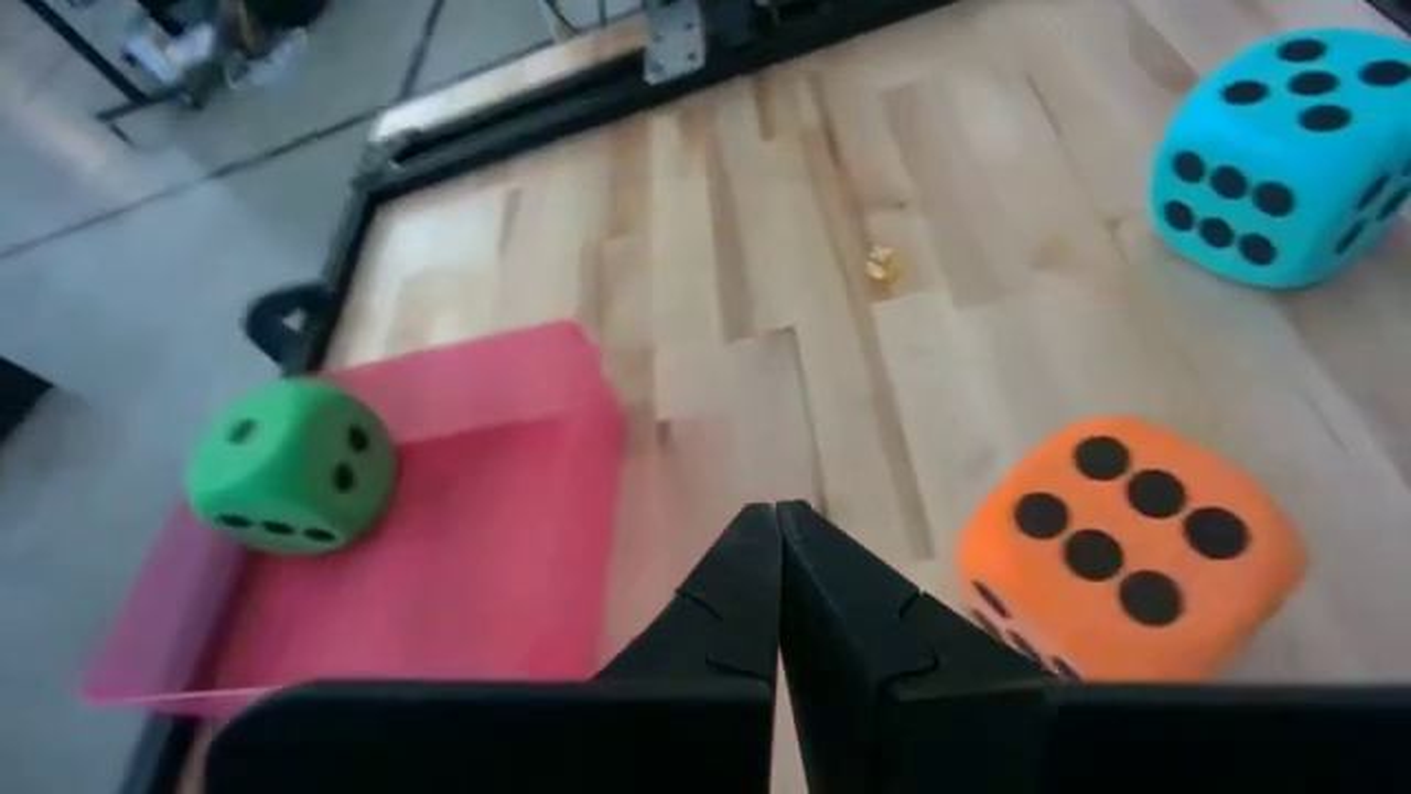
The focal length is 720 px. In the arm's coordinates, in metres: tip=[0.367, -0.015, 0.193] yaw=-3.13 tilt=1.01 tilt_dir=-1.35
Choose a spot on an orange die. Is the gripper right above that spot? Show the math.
Orange die: pixel (1134, 561)
Going straight down, the gripper lands at: (914, 766)
Offset right in the picture ≈ 0.079 m
Offset up in the picture ≈ 0.039 m
Picture right, in the arm's axes = (cos(yaw), sin(yaw)) = (cos(-3.13), sin(-3.13)) = (-1.000, -0.012)
Picture up, in the arm's axes = (-sin(yaw), cos(yaw)) = (0.012, -1.000)
Move = offset right · picture right + offset up · picture up = 0.079 · (-1.000, -0.012) + 0.039 · (0.012, -1.000) = (-0.079, -0.040) m
Goal = tip + move = (0.367, -0.015) + (-0.079, -0.040) = (0.288, -0.055) m
Length of the move = √((-0.079)² + (-0.040)²) = 0.089 m
Lined up (within 0.02 m)? 0.089 ≥ 0.02, so no
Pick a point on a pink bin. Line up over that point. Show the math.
Pink bin: pixel (464, 596)
Going straight down, the gripper lands at: (914, 766)
Offset right in the picture ≈ -0.223 m
Offset up in the picture ≈ 0.095 m
Picture right, in the arm's axes = (cos(yaw), sin(yaw)) = (cos(-3.13), sin(-3.13)) = (-1.000, -0.012)
Picture up, in the arm's axes = (-sin(yaw), cos(yaw)) = (0.012, -1.000)
Move = offset right · picture right + offset up · picture up = -0.223 · (-1.000, -0.012) + 0.095 · (0.012, -1.000) = (0.224, -0.092) m
Goal = tip + move = (0.367, -0.015) + (0.224, -0.092) = (0.591, -0.107) m
Length of the move = √(0.224² + (-0.092)²) = 0.242 m
Lined up to begin with (within 0.02 m)? 0.242 ≥ 0.02, so no
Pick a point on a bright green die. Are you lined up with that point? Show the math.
Bright green die: pixel (292, 477)
Going straight down, the gripper lands at: (914, 766)
Offset right in the picture ≈ -0.296 m
Offset up in the picture ≈ 0.144 m
Picture right, in the arm's axes = (cos(yaw), sin(yaw)) = (cos(-3.13), sin(-3.13)) = (-1.000, -0.012)
Picture up, in the arm's axes = (-sin(yaw), cos(yaw)) = (0.012, -1.000)
Move = offset right · picture right + offset up · picture up = -0.296 · (-1.000, -0.012) + 0.144 · (0.012, -1.000) = (0.298, -0.140) m
Goal = tip + move = (0.367, -0.015) + (0.298, -0.140) = (0.665, -0.155) m
Length of the move = √(0.298² + (-0.140)²) = 0.329 m
Lined up (within 0.02 m)? 0.329 ≥ 0.02, so no
